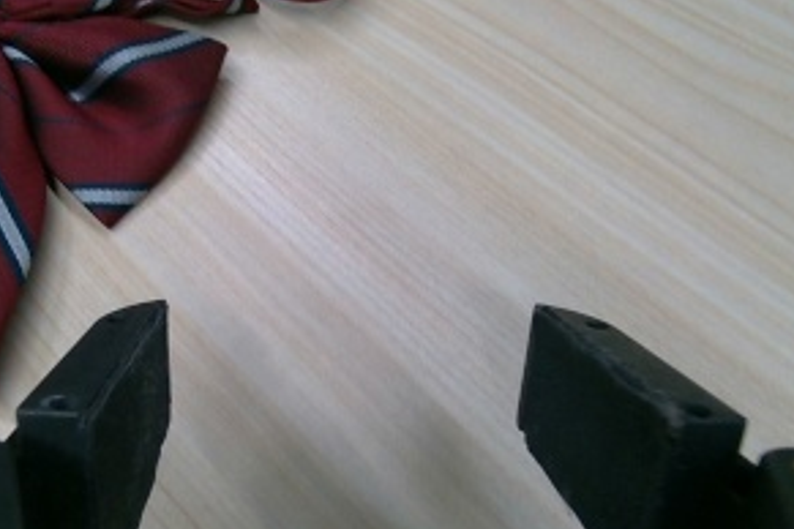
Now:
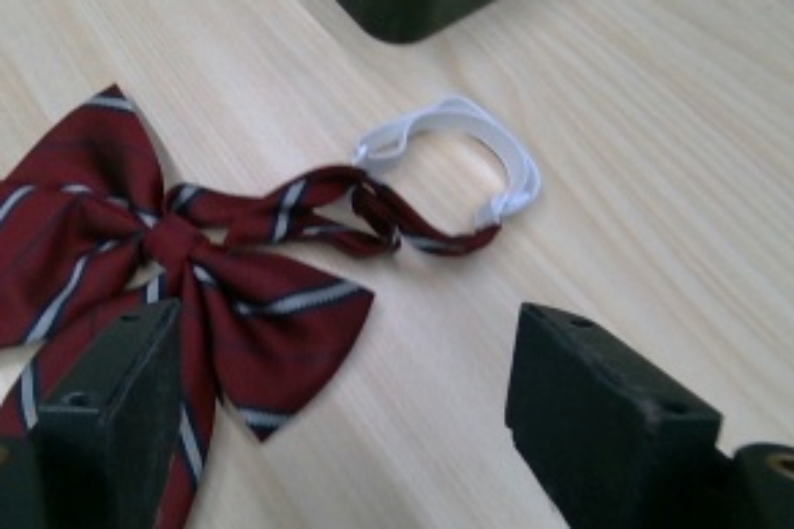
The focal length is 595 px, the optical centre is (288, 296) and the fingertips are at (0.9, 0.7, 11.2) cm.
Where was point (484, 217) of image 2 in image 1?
out of view
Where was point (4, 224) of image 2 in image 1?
out of view
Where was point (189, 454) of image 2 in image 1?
[13, 247]
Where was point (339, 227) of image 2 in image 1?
out of view
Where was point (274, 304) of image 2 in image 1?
[102, 66]
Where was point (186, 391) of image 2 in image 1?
[7, 184]
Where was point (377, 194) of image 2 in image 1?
out of view
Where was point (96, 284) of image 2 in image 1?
out of view
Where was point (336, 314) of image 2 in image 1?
[181, 67]
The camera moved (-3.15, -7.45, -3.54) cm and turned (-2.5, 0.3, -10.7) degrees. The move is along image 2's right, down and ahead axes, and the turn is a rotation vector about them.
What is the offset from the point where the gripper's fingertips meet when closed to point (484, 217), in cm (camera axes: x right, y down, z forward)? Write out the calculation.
Match in image 1: out of view, so can't triangulate
Depth: about 20.8 cm
Right of the camera = (x - centre x) * depth / focal length = (484 - 288) * 20.8 / 595 = 6.9 cm
Down from the camera = (y - centre y) * depth / focal length = (217 - 296) * 20.8 / 595 = -2.8 cm
From the fingertips = (right, down, depth) - fingertips = (6.9, -2.8, 20.8) - (0.9, 0.7, 11.2) = (6.0, -3.5, 9.6) cm
Would the fingertips close on that exact spot? no
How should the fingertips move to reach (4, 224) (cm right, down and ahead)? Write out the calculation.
Match in image 1: out of view, so can't triangulate
Depth: about 18.7 cm
Right of the camera = (x - centre x) * depth / focal length = (4 - 288) * 18.7 / 595 = -8.9 cm
Down from the camera = (y - centre y) * depth / focal length = (224 - 296) * 18.7 / 595 = -2.3 cm
From the fingertips = (right, down, depth) - fingertips = (-8.9, -2.3, 18.7) - (0.9, 0.7, 11.2) = (-9.8, -3.0, 7.5) cm
Would the fingertips close on that exact spot? no
